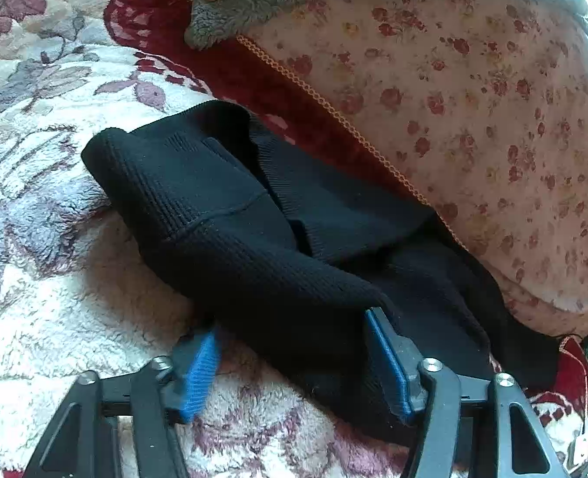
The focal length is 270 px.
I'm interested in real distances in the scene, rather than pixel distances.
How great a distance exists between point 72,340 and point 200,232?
0.246ft

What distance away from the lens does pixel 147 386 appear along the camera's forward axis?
6.1 centimetres

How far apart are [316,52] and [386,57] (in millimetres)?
85

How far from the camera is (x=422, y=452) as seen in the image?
0.04m

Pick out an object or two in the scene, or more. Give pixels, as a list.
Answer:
- fleecy flower-patterned blanket (37,268)

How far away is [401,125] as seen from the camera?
278 millimetres

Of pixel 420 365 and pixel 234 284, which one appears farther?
pixel 234 284

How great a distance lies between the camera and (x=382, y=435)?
112 mm

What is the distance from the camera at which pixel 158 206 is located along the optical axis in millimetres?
88

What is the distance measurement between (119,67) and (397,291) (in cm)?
33.0

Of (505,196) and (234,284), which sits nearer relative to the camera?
(234,284)

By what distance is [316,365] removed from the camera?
114mm

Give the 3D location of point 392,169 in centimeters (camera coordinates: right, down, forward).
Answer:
(11.6, -8.3, 29.6)

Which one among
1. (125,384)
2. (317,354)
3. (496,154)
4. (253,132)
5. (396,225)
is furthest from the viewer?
(496,154)

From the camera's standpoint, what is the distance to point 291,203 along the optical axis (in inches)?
6.09

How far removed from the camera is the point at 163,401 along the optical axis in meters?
0.06

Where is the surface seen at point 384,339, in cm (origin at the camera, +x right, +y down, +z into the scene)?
(3.4, 3.7, 9.1)

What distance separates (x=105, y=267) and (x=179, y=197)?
52 millimetres
